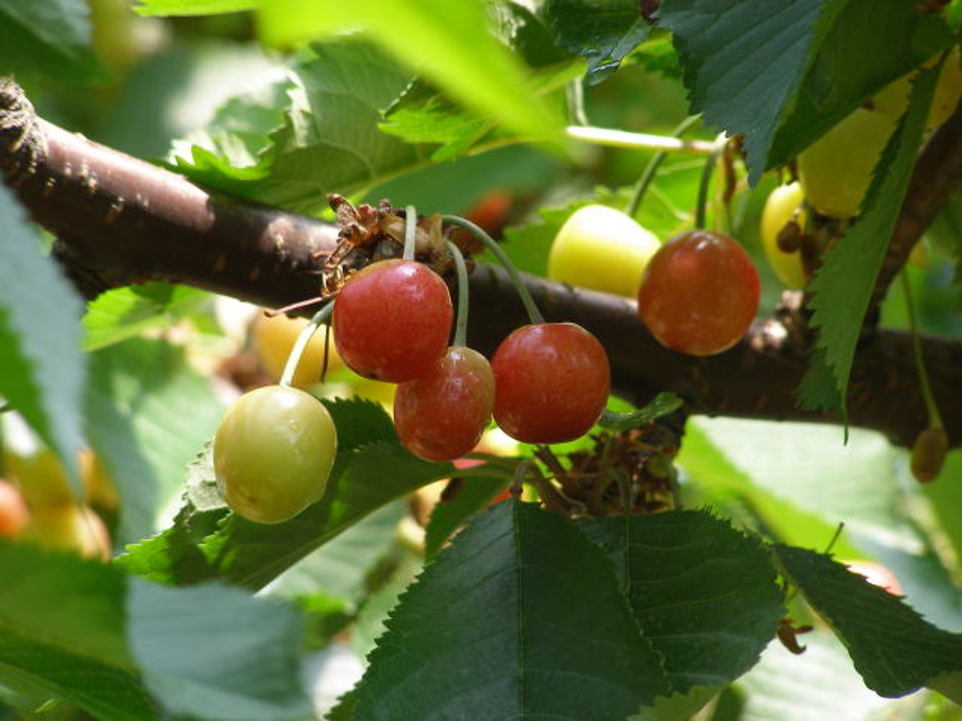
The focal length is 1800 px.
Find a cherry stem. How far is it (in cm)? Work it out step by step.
Location: (919, 359)
Opposite edges: (902, 271), (935, 427)
Size in pixels = √((935 − 902)² + (427 − 271)²) = 159 px
Real size ≈ 3.2 cm
Depth = focal length × real size ÷ size in pixels = 1800 × 3.2 ÷ 159 = 36.2 cm
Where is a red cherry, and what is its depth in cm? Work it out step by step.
Location: (699, 293)
Opposite edges: (672, 349), (726, 236)
Size in pixels = √((726 − 672)² + (349 − 236)²) = 125 px
Real size ≈ 2.2 cm
Depth = focal length × real size ÷ size in pixels = 1800 × 2.2 ÷ 125 = 31.7 cm
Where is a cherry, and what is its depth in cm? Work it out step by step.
Location: (274, 452)
Opposite edges: (251, 520), (296, 389)
Size in pixels = √((296 − 251)² + (520 − 389)²) = 139 px
Real size ≈ 2.1 cm
Depth = focal length × real size ÷ size in pixels = 1800 × 2.1 ÷ 139 = 27.2 cm
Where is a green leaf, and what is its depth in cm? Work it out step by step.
Location: (862, 254)
Opposite edges: (807, 407), (940, 65)
Size in pixels = √((940 − 807)² + (407 − 65)²) = 367 px
Real size ≈ 6.1 cm
Depth = focal length × real size ÷ size in pixels = 1800 × 6.1 ÷ 367 = 29.9 cm
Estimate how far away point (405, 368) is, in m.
0.27
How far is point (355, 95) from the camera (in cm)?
34.4
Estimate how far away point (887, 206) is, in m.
0.29
